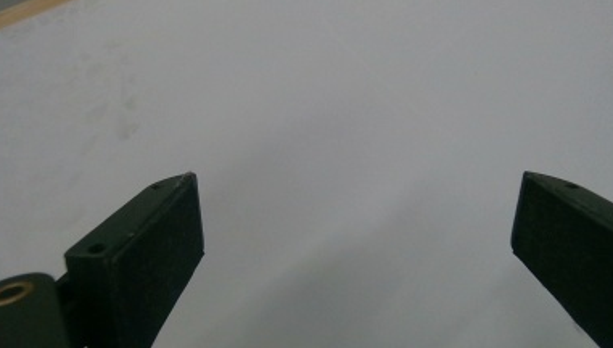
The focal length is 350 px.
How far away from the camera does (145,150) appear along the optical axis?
7.42 inches

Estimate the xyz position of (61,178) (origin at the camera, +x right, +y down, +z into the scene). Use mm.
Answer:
(-128, 2, 186)

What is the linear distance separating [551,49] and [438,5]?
7.4 centimetres

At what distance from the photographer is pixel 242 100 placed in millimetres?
200

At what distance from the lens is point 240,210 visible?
0.160 m

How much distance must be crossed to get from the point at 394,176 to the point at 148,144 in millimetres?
131

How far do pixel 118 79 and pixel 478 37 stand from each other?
22.6 cm

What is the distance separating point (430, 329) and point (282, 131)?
113 mm

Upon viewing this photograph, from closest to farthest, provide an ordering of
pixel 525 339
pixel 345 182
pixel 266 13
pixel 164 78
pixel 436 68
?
pixel 525 339 < pixel 345 182 < pixel 436 68 < pixel 164 78 < pixel 266 13

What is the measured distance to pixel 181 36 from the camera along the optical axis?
0.244 meters

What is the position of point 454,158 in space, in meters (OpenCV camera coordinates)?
(0.069, -0.007, 0.159)

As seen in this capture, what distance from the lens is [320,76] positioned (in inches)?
7.95

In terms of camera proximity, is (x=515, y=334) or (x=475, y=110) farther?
(x=475, y=110)

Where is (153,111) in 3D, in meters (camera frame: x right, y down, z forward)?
(-0.088, -0.036, 0.205)

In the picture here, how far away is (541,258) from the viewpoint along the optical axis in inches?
3.31

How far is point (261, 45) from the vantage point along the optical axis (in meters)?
0.226

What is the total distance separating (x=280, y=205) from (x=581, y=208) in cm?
11.2

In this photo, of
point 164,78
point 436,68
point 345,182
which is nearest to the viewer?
point 345,182

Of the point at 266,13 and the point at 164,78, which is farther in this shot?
the point at 266,13

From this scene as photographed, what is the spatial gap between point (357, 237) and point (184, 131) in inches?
4.40

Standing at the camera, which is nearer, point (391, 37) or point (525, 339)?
point (525, 339)

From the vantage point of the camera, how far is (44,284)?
0.061 metres

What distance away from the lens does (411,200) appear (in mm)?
150
